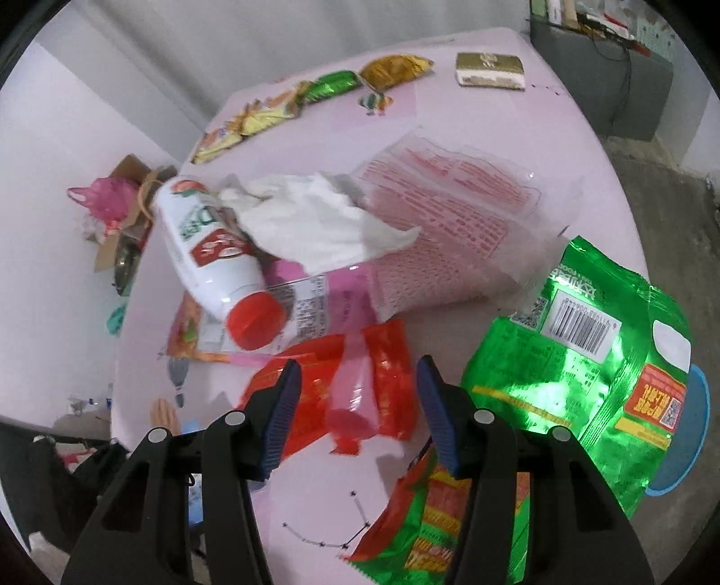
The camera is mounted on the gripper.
Seen from the camera, point column 335, row 248 lies at a depth of 0.148 m.
Seen from the camera, point column 231, row 276 lies at a depth of 0.170 m.
Seen from the camera, point column 365, row 118 lies at a depth of 0.249 m.
